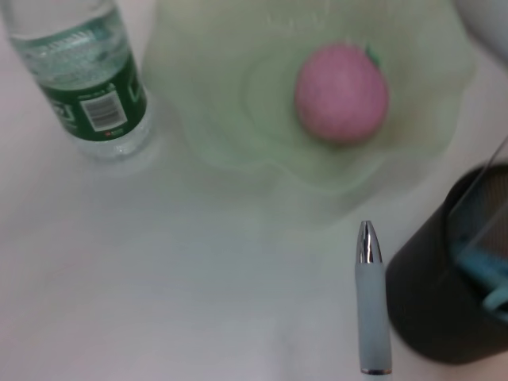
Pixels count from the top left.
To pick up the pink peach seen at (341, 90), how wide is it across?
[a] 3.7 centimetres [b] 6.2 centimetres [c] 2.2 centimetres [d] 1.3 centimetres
[b] 6.2 centimetres
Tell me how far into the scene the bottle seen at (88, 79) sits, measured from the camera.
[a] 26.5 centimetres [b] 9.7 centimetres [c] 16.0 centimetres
[a] 26.5 centimetres
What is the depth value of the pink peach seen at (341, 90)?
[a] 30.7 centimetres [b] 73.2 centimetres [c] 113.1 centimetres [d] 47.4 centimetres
[a] 30.7 centimetres
